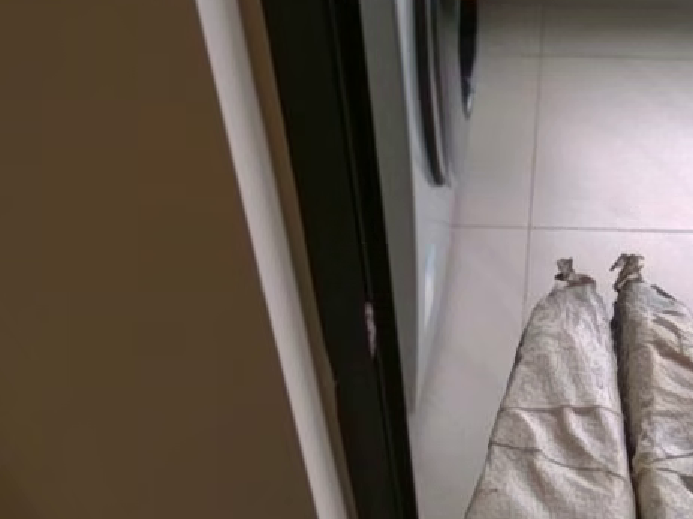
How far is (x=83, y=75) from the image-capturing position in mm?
539

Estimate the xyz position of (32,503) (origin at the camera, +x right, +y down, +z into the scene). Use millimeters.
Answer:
(-243, 194, 800)

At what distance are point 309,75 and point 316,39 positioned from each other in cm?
2.4

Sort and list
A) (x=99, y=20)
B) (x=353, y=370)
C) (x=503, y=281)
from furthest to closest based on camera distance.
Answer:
(x=503, y=281), (x=353, y=370), (x=99, y=20)

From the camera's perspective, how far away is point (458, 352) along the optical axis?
4.518 feet

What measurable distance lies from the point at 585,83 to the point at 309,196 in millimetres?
1344

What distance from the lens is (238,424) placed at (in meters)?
0.697

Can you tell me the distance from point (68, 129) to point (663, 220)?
3.898 ft

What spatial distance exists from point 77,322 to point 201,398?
0.308 ft

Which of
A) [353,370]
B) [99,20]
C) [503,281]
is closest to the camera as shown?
[99,20]

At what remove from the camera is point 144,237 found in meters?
0.601

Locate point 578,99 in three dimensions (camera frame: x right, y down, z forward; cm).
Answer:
(44.5, -30.5, 184.2)

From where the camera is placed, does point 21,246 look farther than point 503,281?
No

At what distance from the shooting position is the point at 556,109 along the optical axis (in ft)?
5.992

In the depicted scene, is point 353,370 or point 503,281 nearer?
point 353,370

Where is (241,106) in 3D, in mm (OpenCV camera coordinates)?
(-55, -84, 578)

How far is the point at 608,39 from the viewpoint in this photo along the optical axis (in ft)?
6.491

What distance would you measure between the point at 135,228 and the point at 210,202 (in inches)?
2.04

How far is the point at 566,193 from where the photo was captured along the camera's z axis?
1.634m

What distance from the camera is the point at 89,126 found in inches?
22.00

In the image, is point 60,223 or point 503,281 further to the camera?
point 503,281

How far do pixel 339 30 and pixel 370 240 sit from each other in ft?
0.517

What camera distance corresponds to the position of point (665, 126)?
1.744m
